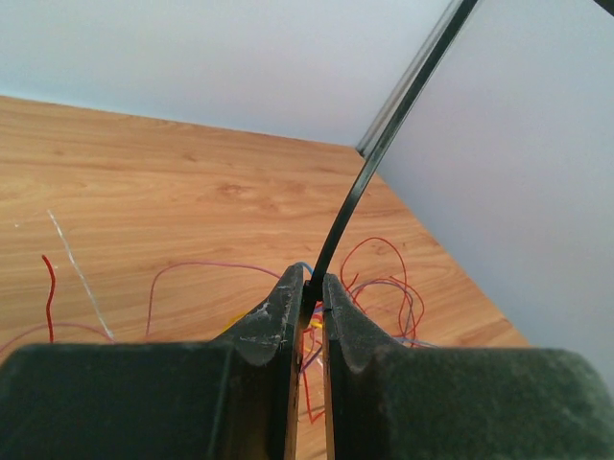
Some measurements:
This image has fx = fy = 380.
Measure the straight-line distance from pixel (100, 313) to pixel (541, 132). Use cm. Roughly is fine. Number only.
67
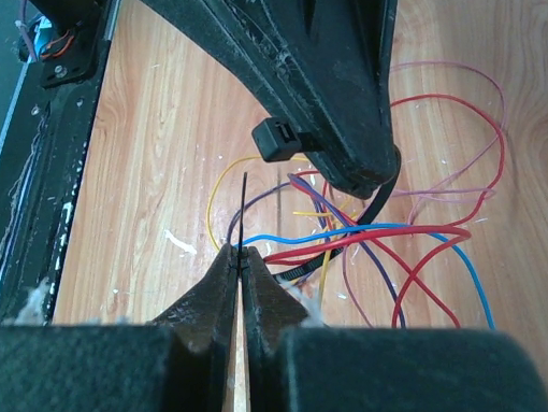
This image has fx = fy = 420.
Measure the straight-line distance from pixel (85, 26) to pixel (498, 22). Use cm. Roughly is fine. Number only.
41
